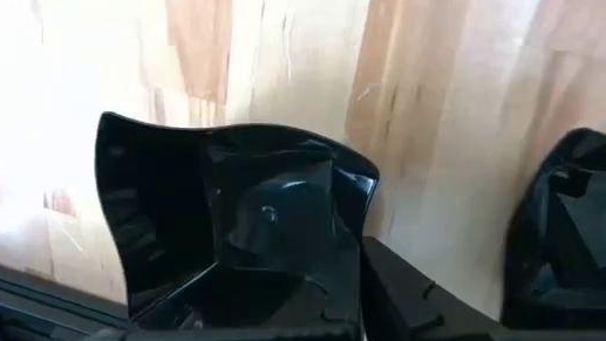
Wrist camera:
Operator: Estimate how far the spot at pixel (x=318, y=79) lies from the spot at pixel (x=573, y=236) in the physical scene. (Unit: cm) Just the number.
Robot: 9.6
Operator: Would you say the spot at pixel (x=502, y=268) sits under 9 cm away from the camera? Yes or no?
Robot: No
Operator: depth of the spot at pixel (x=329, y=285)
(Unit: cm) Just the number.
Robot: 7.2
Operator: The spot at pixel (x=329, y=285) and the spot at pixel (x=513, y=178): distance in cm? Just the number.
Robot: 8.3
